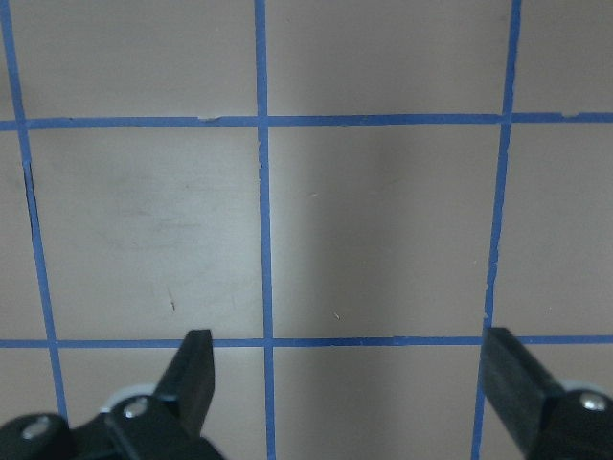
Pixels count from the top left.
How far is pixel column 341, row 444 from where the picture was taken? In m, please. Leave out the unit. 0.525
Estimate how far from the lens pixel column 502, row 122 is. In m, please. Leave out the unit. 0.440
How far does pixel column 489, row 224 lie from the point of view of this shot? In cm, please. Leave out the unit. 46.4
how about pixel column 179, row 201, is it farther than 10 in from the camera yes
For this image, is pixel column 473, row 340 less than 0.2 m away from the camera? no
